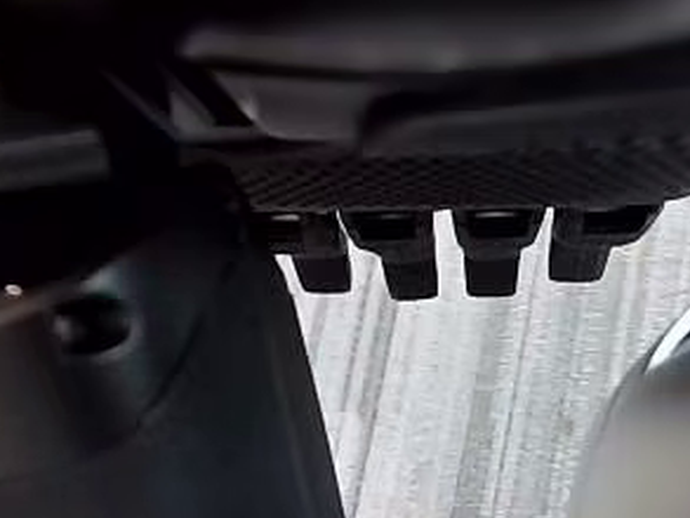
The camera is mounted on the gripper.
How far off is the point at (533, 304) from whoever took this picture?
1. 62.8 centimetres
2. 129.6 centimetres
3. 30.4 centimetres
1
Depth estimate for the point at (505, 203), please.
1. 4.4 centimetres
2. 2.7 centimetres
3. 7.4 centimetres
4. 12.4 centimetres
3
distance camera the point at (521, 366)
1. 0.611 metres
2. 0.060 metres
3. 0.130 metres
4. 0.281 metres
1
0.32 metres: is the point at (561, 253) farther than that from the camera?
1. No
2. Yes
1
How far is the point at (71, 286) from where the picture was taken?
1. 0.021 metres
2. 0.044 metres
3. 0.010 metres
2
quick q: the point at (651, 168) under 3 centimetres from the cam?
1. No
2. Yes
1
